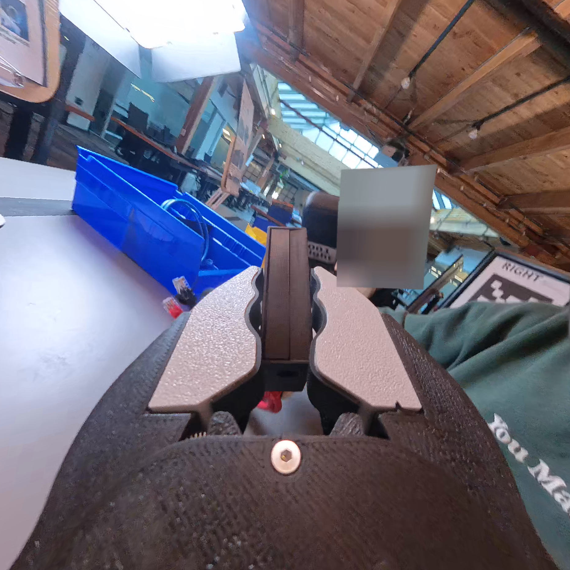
In this image, the depth of the grey table near x=55, y=311 is roughly 9.3 inches.
The distance between the camera and the black switch near x=286, y=295 comes out to 4.8 inches.
Seen from the camera, the blue bin near x=145, y=228 lies at a depth of 14.6 inches.
